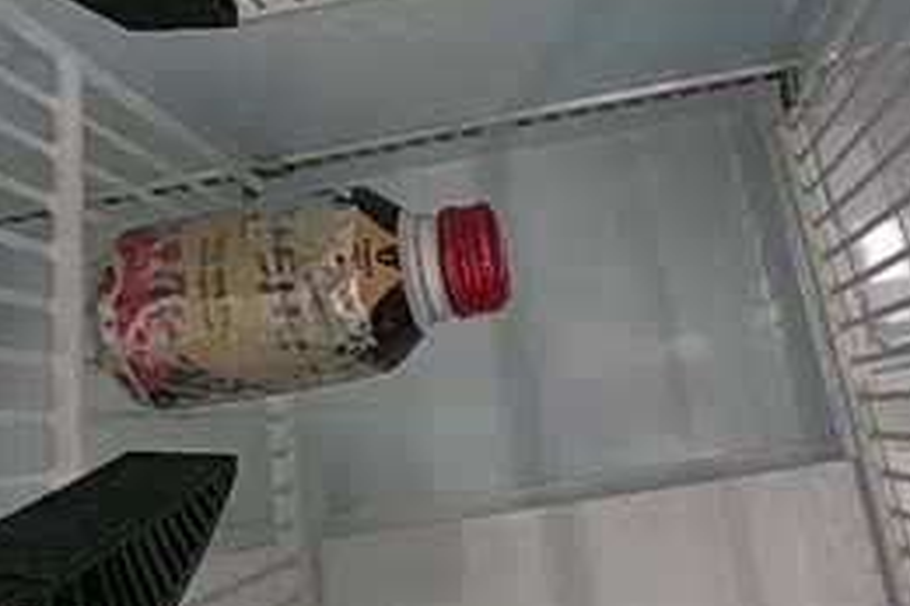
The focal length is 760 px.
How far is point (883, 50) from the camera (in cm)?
26.6
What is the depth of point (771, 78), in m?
0.381
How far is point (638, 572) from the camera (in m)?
0.356
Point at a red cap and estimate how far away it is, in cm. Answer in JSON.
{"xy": [470, 236], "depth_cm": 24.4}
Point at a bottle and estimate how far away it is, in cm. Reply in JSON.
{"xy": [260, 303], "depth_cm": 23.3}
